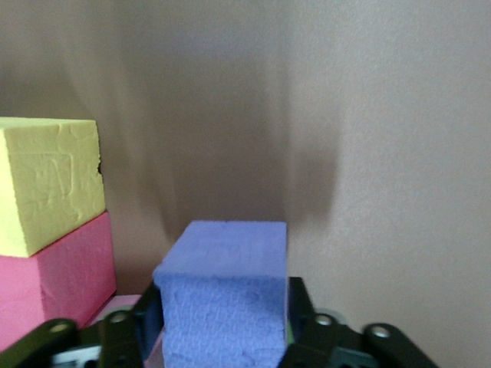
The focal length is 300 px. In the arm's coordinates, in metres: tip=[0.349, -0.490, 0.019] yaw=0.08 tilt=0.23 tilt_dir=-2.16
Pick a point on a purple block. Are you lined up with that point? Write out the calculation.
Purple block: pixel (223, 307)
Going straight down, the gripper lands at: (229, 299)
Offset right in the picture: about 0.005 m (as if seen from straight overhead; perspective puts the point's pixel left of the landing spot)
Offset up in the picture: about 0.021 m (as if seen from straight overhead; perspective puts the point's pixel below the landing spot)
Picture right, in the arm's axes = (cos(yaw), sin(yaw)) = (cos(0.08), sin(0.08)) = (0.997, 0.080)
Picture up, in the arm's axes = (-sin(yaw), cos(yaw)) = (-0.080, 0.997)
Move = offset right * picture right + offset up * picture up = 0.005 * (0.997, 0.080) + 0.021 * (-0.080, 0.997) = (0.003, 0.021) m
Goal = tip + move = (0.349, -0.490) + (0.003, 0.021) = (0.352, -0.469) m
Length of the move = sqrt(0.003^2 + 0.021^2) = 0.021 m
Lined up (within 0.02 m)? 0.021 >= 0.02, so no
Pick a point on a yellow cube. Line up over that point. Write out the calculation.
Yellow cube: pixel (50, 185)
Going straight down, the gripper lands at: (229, 299)
Offset right in the picture: about -0.085 m
Offset up in the picture: about 0.068 m
Picture right, in the arm's axes = (cos(yaw), sin(yaw)) = (cos(0.08), sin(0.08)) = (0.997, 0.080)
Picture up, in the arm's axes = (-sin(yaw), cos(yaw)) = (-0.080, 0.997)
Move = offset right * picture right + offset up * picture up = -0.085 * (0.997, 0.080) + 0.068 * (-0.080, 0.997) = (-0.090, 0.061) m
Goal = tip + move = (0.349, -0.490) + (-0.090, 0.061) = (0.259, -0.429) m
Length of the move = sqrt((-0.090)^2 + 0.061^2) = 0.109 m
Lined up to begin with (within 0.02 m)? 0.109 >= 0.02, so no
